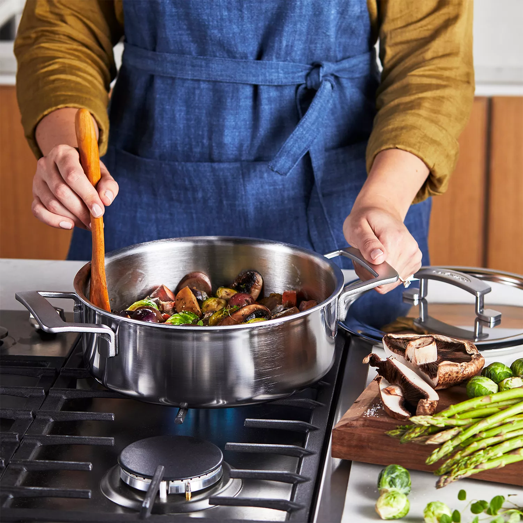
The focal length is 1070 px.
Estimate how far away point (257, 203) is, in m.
1.534
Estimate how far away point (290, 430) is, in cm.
102.8
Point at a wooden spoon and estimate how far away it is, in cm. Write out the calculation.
Location: (96, 223)
Edges: (83, 108), (104, 309)
Apparent size = sqrt((104 - 83)**2 + (309 - 108)**2) = 202 px
Real size ~ 21.4 cm
Distance from the camera = focal length * real size / apparent size = 1070 * 21.4 / 202 = 113.4 cm
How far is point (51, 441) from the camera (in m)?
0.999
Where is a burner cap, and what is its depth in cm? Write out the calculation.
Location: (170, 457)
Edges: (118, 457), (222, 456)
Apparent size = sqrt((222 - 118)**2 + (457 - 456)**2) = 104 px
Real size ~ 9.4 cm
Distance from the camera = focal length * real size / apparent size = 1070 * 9.4 / 104 = 96.7 cm
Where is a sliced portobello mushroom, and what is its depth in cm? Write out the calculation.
Location: (436, 357)
Edges: (383, 343), (480, 369)
Apparent size = sqrt((480 - 383)**2 + (369 - 343)**2) = 100 px
Real size ~ 9.9 cm
Distance from the camera = focal length * real size / apparent size = 1070 * 9.9 / 100 = 105.9 cm
